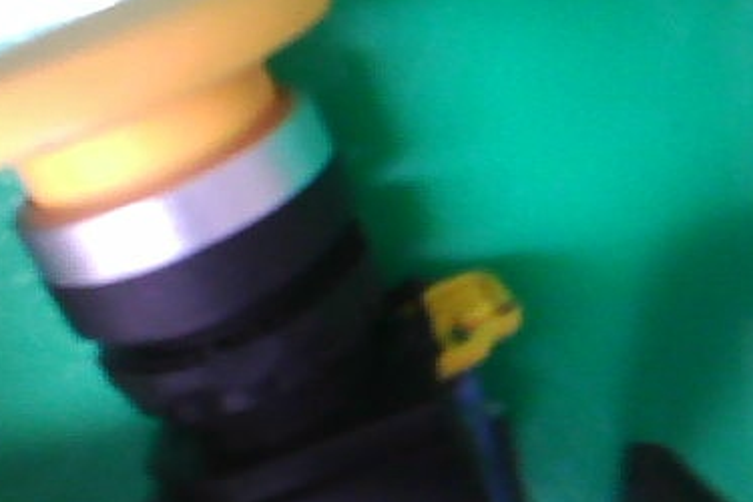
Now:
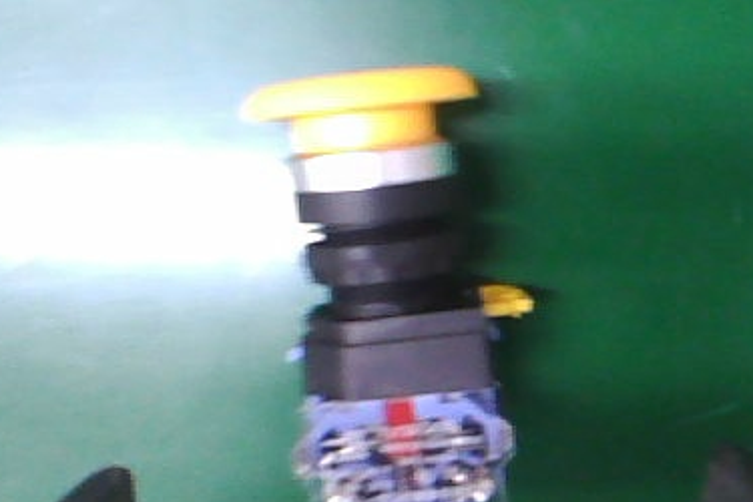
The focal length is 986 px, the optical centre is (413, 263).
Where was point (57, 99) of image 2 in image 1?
out of view
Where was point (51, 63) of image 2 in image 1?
out of view
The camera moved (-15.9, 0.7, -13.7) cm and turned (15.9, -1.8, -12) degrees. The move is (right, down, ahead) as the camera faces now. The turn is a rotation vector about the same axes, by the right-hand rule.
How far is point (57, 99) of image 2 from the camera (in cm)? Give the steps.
In image 1: out of view, so can't triangulate
Estimated depth ≈ 18.4 cm
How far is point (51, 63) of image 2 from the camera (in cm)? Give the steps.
In image 1: out of view, so can't triangulate
Estimated depth ≈ 18.3 cm
